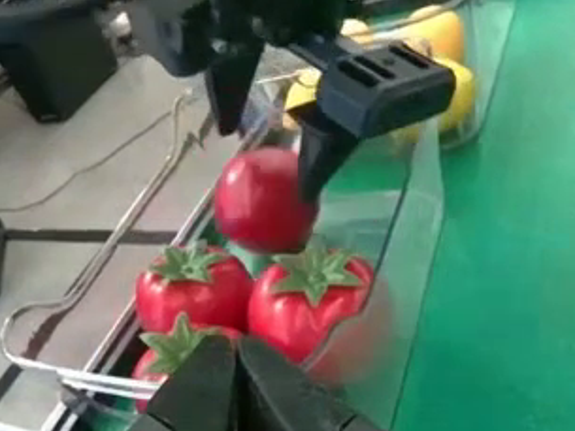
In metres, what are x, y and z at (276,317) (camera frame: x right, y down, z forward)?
(-0.006, 0.049, 0.292)

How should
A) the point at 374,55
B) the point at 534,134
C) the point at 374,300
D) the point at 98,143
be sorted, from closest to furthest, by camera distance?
the point at 374,55 < the point at 374,300 < the point at 534,134 < the point at 98,143

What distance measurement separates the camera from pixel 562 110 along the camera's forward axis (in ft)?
1.48

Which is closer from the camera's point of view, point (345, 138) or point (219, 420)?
point (219, 420)

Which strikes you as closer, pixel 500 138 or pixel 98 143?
pixel 500 138

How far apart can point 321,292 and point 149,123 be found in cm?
279.8

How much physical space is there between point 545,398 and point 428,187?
13.6cm

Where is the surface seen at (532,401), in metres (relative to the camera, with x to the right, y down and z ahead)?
(0.108, 0.084, 0.288)

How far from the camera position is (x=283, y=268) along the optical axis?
0.31m

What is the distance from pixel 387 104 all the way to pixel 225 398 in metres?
0.20

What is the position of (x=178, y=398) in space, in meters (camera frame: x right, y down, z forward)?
(-0.014, 0.023, 0.075)

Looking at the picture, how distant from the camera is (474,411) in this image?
29.2 centimetres

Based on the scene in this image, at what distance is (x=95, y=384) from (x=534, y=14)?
491mm

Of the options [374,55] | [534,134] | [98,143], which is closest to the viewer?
[374,55]

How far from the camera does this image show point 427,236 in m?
0.38

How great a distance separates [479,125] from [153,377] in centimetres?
29.9

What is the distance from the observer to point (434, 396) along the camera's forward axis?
30.5 centimetres

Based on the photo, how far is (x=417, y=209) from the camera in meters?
0.36

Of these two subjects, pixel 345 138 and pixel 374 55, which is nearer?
pixel 374 55

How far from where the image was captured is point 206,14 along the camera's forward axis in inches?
10.34

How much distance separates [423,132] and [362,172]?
0.401 ft

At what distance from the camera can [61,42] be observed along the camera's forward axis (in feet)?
11.13

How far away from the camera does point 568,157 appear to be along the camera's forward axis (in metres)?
0.41
